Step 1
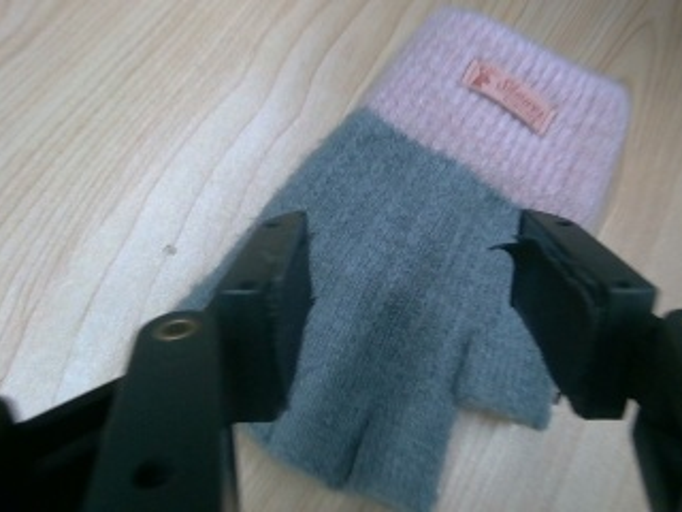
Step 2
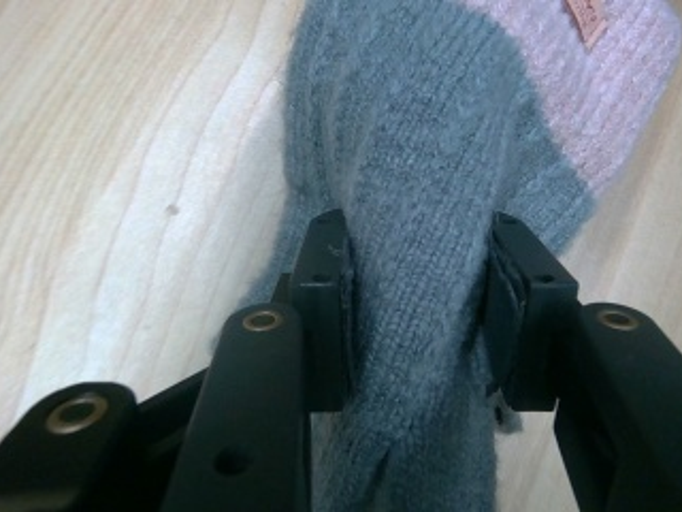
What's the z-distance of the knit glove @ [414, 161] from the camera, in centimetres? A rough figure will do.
About 9 cm
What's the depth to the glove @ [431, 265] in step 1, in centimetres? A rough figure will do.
About 14 cm
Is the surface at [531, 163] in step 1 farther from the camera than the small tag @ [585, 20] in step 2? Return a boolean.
True
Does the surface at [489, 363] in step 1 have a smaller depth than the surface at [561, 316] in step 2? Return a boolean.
False
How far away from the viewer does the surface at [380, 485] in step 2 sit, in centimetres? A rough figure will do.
About 9 cm
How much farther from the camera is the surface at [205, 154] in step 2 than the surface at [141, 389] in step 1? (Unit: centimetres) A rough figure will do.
11 cm
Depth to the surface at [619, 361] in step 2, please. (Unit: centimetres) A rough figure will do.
About 6 cm
